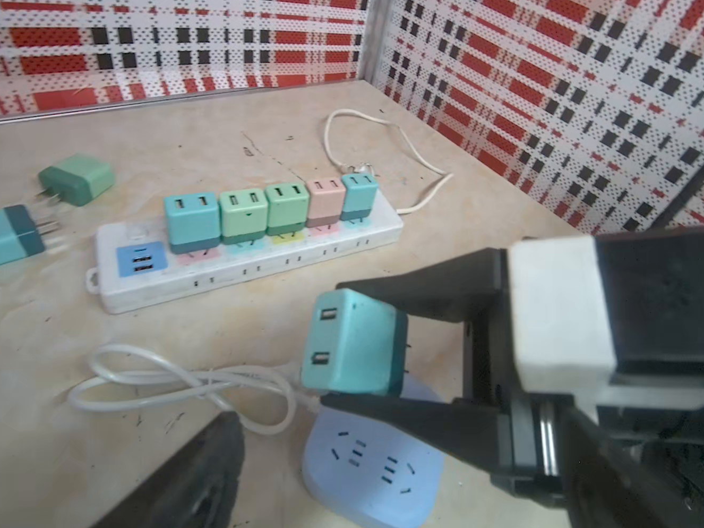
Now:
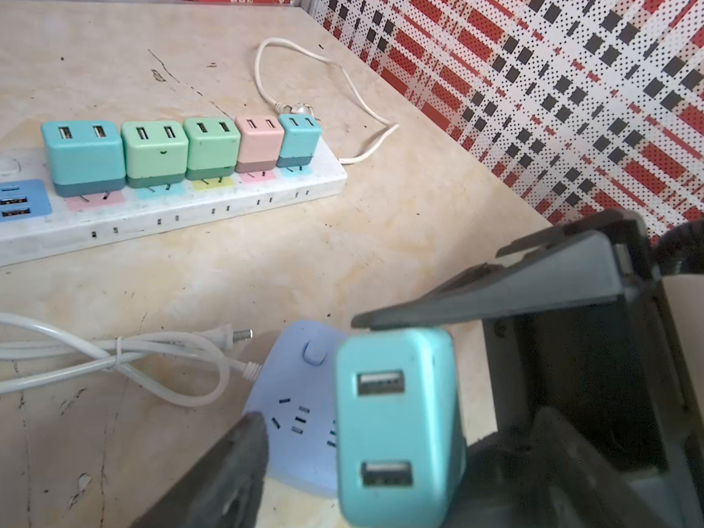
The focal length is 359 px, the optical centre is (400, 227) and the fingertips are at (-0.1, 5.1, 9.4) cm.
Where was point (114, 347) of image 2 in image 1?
[206, 377]
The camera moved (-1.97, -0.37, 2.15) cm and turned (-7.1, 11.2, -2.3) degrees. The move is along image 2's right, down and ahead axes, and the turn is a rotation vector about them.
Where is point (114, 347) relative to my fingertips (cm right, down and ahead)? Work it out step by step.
Same point in image 1: (206, 377)
Lens distortion: small, but non-square pixels can throw off triangulation
Estimated depth ~ 22.3 cm
Right of the camera ~ -17.9 cm
Down from the camera ~ 7.0 cm
From the fingertips = (right, down, depth) - fingertips = (-17.9, 7.0, 22.3) - (-0.1, 5.1, 9.4) = (-17.8, 1.9, 12.9) cm
Would closing now pinch that exact spot? no
